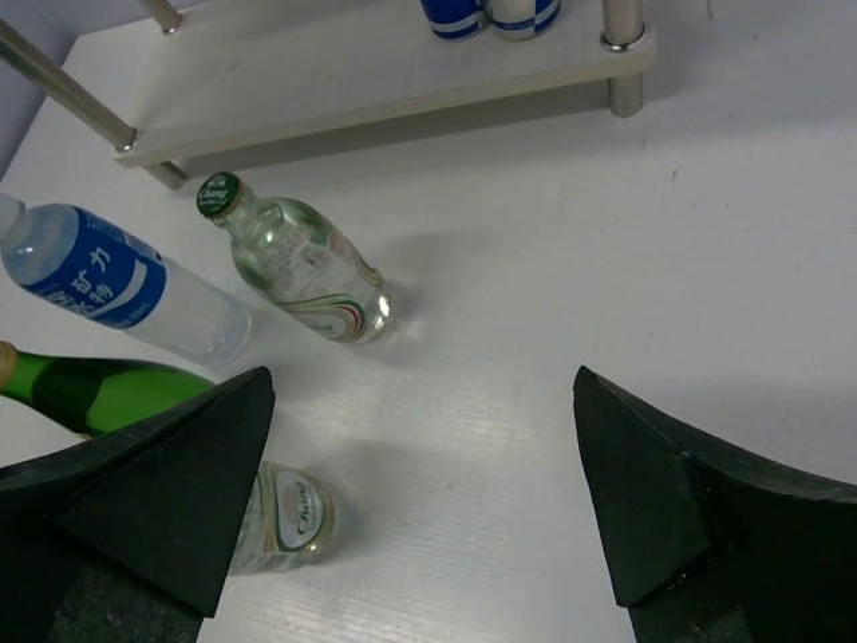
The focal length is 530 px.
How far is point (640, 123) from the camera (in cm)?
39.9
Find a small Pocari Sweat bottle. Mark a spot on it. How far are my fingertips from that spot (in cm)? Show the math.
Where the fingertips would meet: pixel (420, 384), depth ≈ 14.9 cm
Small Pocari Sweat bottle: pixel (70, 257), depth ≈ 31.2 cm
Ahead = object depth - fingertip depth = 31.2 - 14.9 = 16.3 cm
Right of the fingertips ≈ -21.6 cm
Down from the fingertips ≈ -5.5 cm
Total distance = sqrt(ahead^2 + right^2 + down^2) = sqrt(16.3^2 + (-21.6)^2 + (-5.5)^2) = 27.6 cm
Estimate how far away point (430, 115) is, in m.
0.48
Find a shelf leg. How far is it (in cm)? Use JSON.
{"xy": [630, 23], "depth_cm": 33.5}
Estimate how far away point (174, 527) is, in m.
0.10
